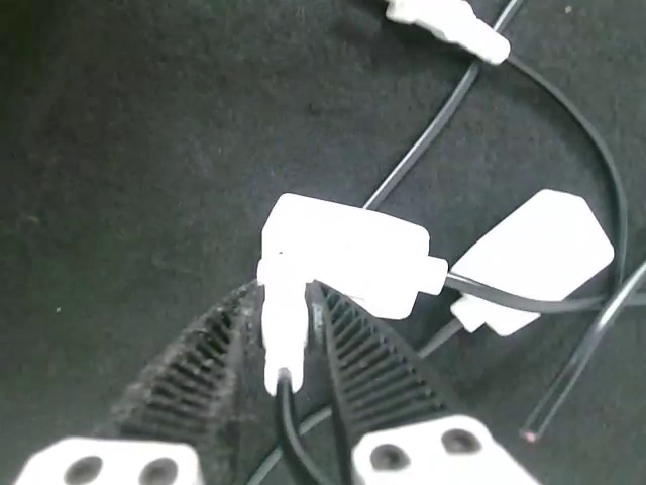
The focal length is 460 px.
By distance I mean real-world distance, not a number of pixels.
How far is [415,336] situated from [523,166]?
7.4cm

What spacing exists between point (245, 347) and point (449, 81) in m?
0.110

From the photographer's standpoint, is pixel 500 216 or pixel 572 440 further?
pixel 572 440

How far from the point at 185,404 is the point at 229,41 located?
4.22 inches

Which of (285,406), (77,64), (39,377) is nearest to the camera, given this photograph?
(285,406)

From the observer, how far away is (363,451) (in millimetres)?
74

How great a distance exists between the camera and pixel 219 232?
0.155m

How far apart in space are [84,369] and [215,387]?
0.095 meters

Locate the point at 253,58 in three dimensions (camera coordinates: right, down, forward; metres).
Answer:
(-0.020, -0.056, 0.144)

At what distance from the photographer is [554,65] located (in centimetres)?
15.8

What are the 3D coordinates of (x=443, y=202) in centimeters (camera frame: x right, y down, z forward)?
(4.5, -1.2, 16.4)

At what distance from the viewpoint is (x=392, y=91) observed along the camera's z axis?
0.500ft

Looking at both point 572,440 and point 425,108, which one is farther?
point 572,440

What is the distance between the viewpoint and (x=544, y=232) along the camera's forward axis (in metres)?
0.154

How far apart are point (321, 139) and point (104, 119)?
0.223 ft

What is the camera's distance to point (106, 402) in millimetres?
165

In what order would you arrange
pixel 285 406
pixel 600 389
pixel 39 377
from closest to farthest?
pixel 285 406 → pixel 39 377 → pixel 600 389

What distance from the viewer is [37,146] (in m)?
0.141

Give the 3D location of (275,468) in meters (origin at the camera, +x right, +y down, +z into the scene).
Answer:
(-0.017, 0.091, 0.181)

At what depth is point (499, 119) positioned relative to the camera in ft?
0.525

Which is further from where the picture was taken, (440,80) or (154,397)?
(440,80)

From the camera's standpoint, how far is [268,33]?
14.3 cm

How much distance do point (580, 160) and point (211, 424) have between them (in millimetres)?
156
